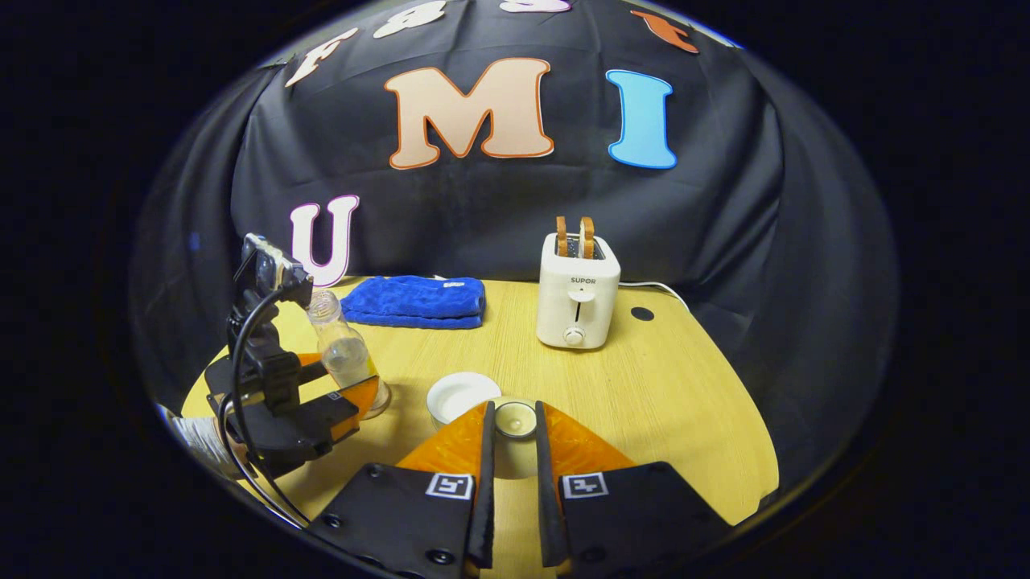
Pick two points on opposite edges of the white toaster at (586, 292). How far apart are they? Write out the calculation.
Real span ≈ 12.1 cm
Endpoints: (539, 289), (615, 294)
Apparent span = sqrt((615 - 539)^2 + (294 - 289)^2) = 76 px
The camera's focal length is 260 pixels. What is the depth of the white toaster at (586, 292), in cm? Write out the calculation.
Distance from the camera = focal length * real span / apparent span = 260 * 12.1 / 76 = 41.4 cm
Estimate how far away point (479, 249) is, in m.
0.675
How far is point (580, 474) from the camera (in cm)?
7.3
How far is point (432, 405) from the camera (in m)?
0.270
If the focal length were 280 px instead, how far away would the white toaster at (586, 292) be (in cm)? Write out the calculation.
Distance from the camera = focal length * real span / apparent span = 280 * 12.1 / 76 = 44.6 cm
